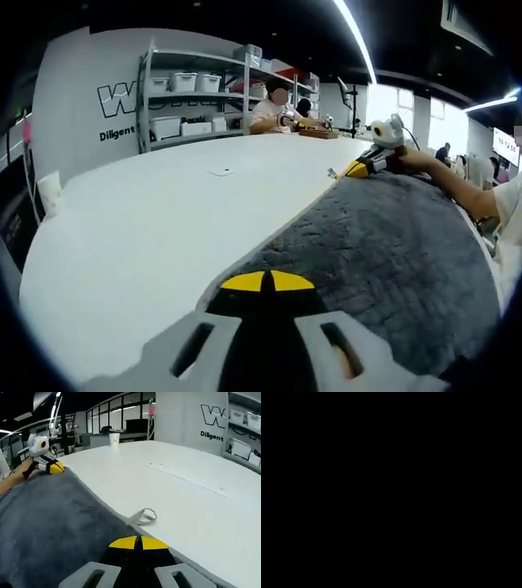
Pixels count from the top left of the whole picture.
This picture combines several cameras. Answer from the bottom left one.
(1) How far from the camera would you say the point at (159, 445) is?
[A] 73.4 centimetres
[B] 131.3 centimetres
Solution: A
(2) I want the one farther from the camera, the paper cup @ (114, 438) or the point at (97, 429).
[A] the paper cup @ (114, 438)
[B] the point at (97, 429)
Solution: B
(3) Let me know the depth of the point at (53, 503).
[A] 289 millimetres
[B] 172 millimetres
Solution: B
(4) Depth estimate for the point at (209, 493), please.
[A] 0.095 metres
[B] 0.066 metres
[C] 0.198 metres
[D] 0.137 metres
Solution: C
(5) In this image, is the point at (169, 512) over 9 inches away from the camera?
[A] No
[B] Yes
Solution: A
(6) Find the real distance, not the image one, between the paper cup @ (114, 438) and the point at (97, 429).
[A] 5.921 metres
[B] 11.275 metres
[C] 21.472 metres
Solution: A
